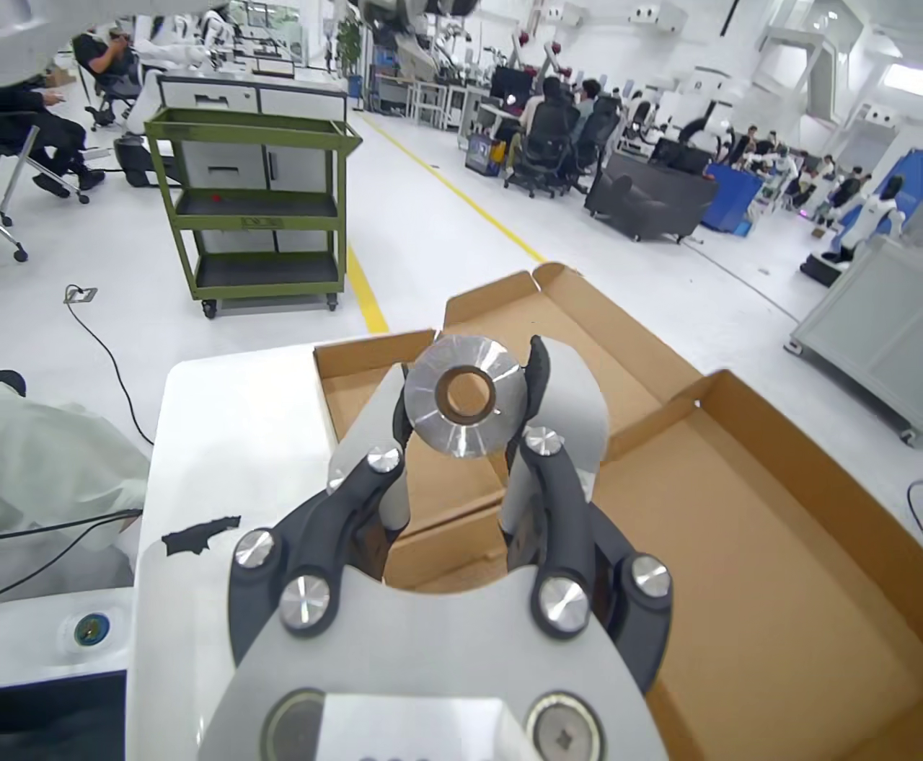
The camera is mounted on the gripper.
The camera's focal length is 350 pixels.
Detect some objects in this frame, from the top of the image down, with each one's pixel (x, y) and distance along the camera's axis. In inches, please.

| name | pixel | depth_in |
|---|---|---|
| green potted plant | [349, 34] | 169.4 |
| computer monitor | [513, 87] | 138.5 |
| black office chair | [585, 156] | 140.6 |
| black office chair | [537, 164] | 137.8 |
| grey metal cabinet | [290, 168] | 58.8 |
| green utility cart | [254, 203] | 55.3 |
| black tape piece | [195, 539] | 11.9 |

